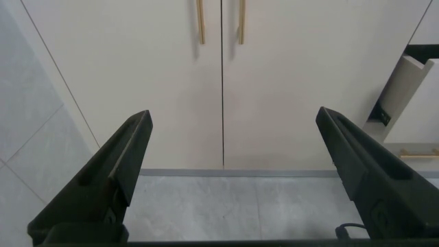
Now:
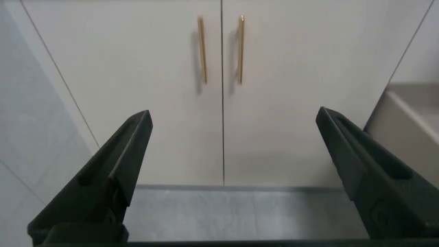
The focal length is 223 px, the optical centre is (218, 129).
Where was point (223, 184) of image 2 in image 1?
[222, 168]
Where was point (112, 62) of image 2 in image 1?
[100, 21]
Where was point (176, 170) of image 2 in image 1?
[172, 151]
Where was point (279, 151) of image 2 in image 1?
[283, 128]
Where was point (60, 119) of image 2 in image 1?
[43, 88]
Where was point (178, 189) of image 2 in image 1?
[175, 174]
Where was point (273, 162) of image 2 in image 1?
[277, 142]
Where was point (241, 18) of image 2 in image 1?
out of view
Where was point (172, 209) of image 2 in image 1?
[168, 196]
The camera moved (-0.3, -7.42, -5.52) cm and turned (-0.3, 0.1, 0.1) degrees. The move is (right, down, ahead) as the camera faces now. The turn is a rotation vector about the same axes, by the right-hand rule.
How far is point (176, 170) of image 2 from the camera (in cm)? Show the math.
In image 1: (172, 151)
Lens distortion: small
Without the rotation = (172, 151) rotated by (0.3, -0.1, -0.1) degrees = (172, 150)
Shift in y = 150 - 170 = -20 px
Pixels from centre = 150 - 129 = 21 px
Depth = (focal length × move down - pixels from centre × move ahead) / shift = (223 × (-7.42) - 21 × (-5.52)) / (-20) = (-1654.66 - (-115.92)) / (-20) = -1538.74 / (-20) = 76.9 cm
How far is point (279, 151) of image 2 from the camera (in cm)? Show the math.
In image 1: (283, 128)
Lens distortion: small
Without the rotation = (283, 128) rotated by (0.3, -0.1, -0.1) degrees = (283, 127)
Shift in y = 127 - 151 = -24 px
Pixels from centre = 127 - 129 = -2 px
Depth = (focal length × move down - pixels from centre × move ahead) / shift = (223 × (-7.42) - (-2) × (-5.52)) / (-24) = (-1654.66 - 11.04) / (-24) = -1665.7 / (-24) = 69.4 cm
